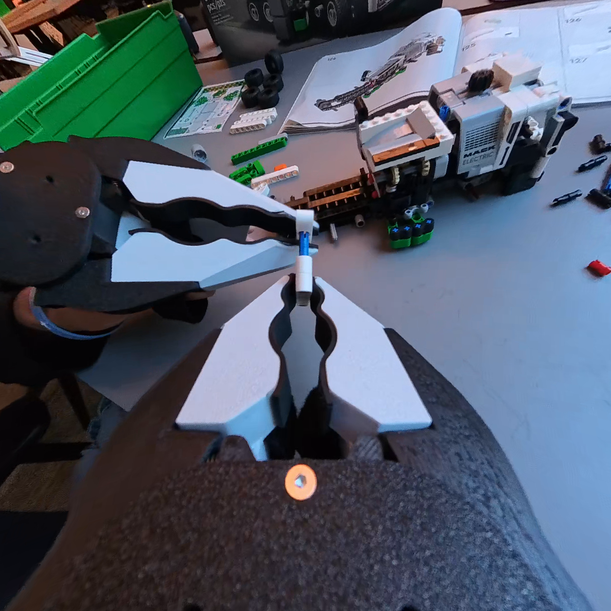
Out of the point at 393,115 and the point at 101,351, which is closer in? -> the point at 393,115
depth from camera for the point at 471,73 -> about 17.7 centimeters
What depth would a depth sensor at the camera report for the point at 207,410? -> about 6.7 centimeters
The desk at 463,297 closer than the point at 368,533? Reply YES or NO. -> NO
